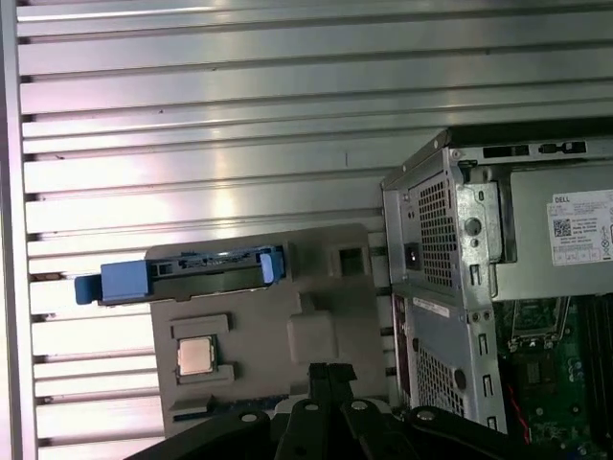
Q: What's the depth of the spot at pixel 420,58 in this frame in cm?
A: 39.2 cm.
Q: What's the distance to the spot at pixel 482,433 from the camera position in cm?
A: 10.1 cm.
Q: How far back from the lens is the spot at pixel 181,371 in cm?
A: 35.2 cm.
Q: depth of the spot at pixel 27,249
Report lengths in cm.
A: 37.4 cm.
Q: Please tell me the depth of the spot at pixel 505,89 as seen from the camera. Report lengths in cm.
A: 39.4 cm.
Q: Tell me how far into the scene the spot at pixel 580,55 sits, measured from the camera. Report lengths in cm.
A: 39.7 cm.
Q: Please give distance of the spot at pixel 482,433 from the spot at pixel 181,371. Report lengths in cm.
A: 30.8 cm.
